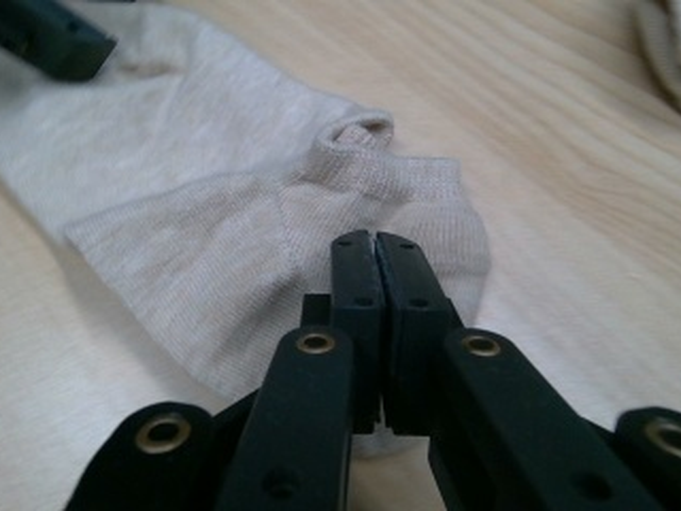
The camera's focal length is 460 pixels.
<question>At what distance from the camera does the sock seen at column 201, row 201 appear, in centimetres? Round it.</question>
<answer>11 cm</answer>
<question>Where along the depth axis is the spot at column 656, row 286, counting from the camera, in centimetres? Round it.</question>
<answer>12 cm</answer>
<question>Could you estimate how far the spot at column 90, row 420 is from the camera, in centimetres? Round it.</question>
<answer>10 cm</answer>
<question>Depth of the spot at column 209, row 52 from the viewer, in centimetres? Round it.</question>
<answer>14 cm</answer>
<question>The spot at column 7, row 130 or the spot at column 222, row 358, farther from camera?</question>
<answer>The spot at column 7, row 130</answer>
